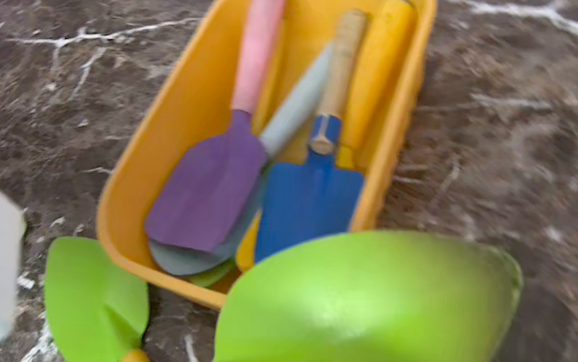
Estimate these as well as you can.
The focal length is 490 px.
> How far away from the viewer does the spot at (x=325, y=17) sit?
39 cm from the camera.
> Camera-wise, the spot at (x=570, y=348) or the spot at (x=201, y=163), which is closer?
That's the spot at (x=570, y=348).
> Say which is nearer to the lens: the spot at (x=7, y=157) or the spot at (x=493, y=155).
That would be the spot at (x=493, y=155).
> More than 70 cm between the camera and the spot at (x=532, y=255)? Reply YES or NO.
NO
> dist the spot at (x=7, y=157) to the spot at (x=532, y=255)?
Roughly 44 cm in a straight line.
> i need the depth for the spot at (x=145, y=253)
Close to 31 cm.
